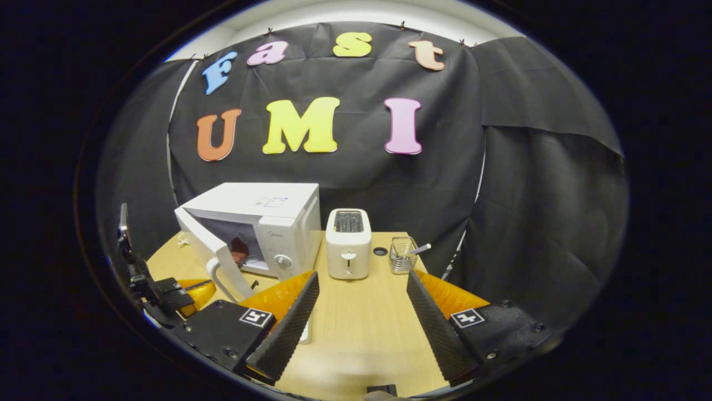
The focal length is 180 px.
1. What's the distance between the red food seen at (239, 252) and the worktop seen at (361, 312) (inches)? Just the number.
17.1
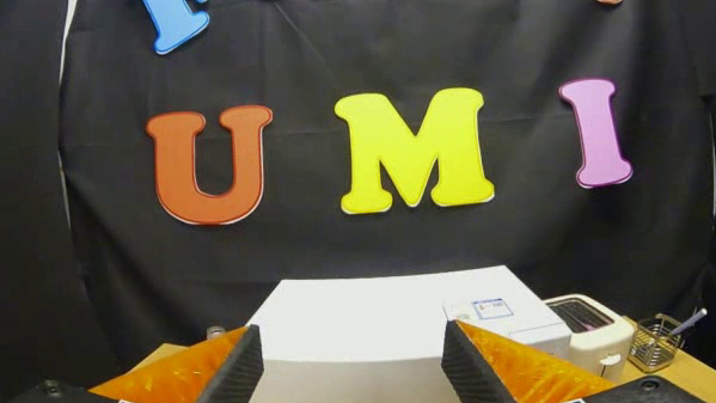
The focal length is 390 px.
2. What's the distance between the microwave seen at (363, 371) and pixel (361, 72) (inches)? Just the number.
26.2
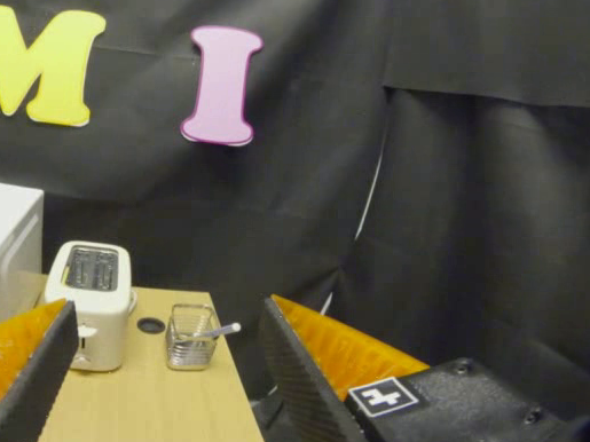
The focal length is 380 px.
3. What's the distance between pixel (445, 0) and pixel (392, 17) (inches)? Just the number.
7.8
